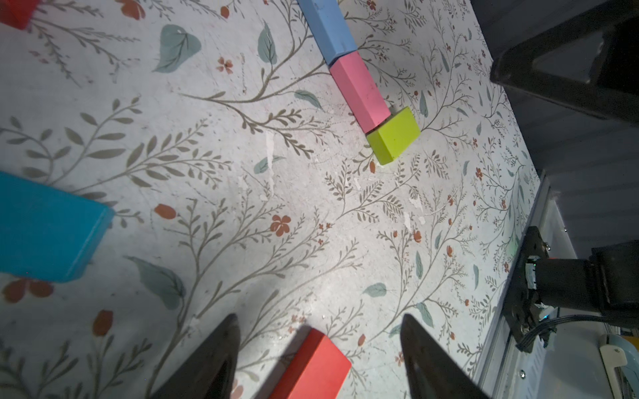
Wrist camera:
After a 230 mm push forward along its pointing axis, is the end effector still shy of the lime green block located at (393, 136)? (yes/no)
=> No.
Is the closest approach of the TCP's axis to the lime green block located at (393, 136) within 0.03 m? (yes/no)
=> No.
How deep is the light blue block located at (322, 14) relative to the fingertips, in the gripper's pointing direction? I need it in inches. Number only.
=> 6.4
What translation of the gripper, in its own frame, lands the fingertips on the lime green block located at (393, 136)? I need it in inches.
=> right 2.7, up 1.7 and forward 5.6
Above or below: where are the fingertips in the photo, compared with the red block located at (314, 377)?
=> Above.
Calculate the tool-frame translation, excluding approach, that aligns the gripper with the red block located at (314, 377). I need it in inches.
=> left 0.1 and down 2.0
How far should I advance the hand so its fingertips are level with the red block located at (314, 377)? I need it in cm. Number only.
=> 0.7
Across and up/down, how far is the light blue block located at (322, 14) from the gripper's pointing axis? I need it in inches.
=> right 0.1 and up 5.2
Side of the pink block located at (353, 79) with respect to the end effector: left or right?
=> right
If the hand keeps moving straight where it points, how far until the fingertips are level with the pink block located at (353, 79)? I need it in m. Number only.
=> 0.147
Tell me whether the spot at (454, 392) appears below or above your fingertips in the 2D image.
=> Below.
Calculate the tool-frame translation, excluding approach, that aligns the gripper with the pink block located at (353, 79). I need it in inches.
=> right 1.2 and up 3.4
